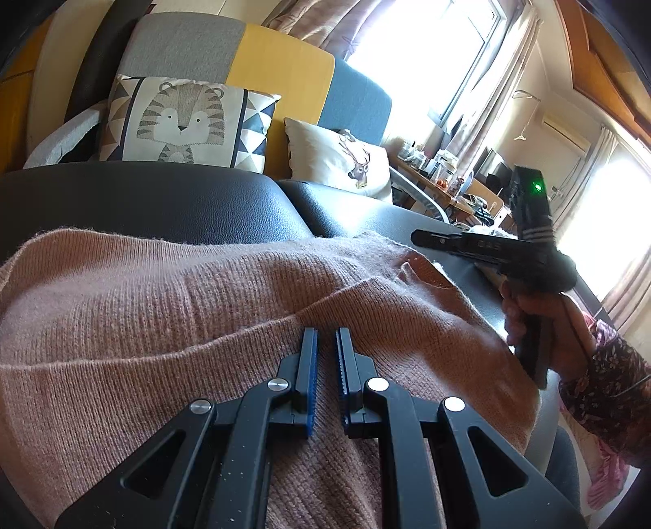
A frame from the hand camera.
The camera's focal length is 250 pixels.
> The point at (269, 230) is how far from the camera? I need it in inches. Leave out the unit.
9.9
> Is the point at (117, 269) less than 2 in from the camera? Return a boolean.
false
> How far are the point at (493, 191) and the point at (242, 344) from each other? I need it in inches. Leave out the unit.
124.0
